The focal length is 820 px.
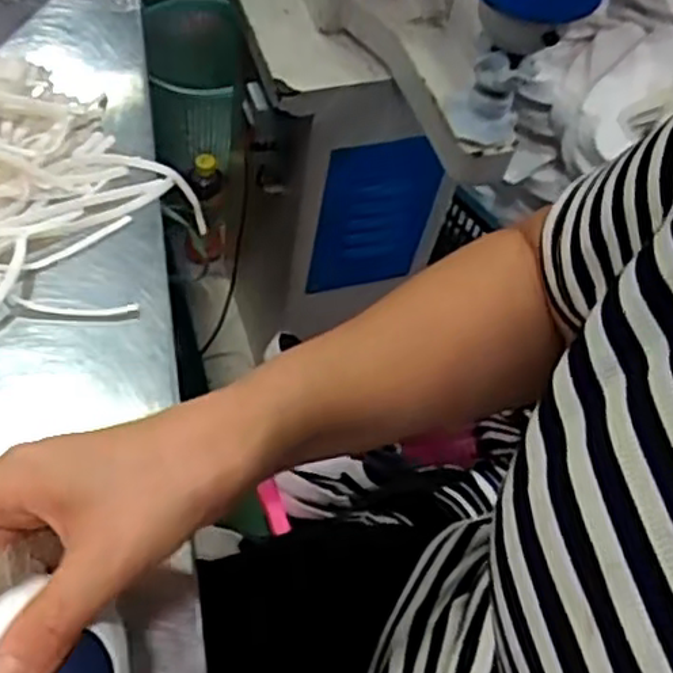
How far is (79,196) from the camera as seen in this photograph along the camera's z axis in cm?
48.7

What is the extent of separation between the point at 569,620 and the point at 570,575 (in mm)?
12

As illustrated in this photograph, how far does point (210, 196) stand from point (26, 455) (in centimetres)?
107.0

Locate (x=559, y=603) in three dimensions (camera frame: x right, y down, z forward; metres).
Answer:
(0.061, 0.074, 0.243)

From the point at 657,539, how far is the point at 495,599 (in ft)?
0.208

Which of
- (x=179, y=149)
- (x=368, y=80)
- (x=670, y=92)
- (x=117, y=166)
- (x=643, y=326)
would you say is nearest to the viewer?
(x=643, y=326)

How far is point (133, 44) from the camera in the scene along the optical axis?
690 millimetres

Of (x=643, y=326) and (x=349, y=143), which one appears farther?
(x=349, y=143)

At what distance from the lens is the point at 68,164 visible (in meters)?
0.490

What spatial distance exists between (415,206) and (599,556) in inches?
29.68

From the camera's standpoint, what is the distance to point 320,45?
78.9 centimetres

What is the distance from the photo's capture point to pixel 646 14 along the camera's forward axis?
3.994ft

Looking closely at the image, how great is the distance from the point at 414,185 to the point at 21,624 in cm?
73.5

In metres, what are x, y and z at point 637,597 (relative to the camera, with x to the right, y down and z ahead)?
(0.077, 0.068, 0.229)

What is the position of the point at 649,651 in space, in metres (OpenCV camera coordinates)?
(0.077, 0.079, 0.222)

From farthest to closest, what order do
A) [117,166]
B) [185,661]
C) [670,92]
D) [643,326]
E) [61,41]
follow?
[670,92] → [61,41] → [117,166] → [185,661] → [643,326]

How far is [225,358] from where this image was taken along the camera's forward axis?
1313mm

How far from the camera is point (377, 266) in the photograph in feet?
3.420

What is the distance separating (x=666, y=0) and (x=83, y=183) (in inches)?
41.24

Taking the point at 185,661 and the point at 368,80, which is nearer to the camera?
the point at 185,661

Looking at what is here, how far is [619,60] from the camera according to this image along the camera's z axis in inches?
46.63

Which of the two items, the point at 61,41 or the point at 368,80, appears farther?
the point at 368,80

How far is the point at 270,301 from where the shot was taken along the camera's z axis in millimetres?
1120
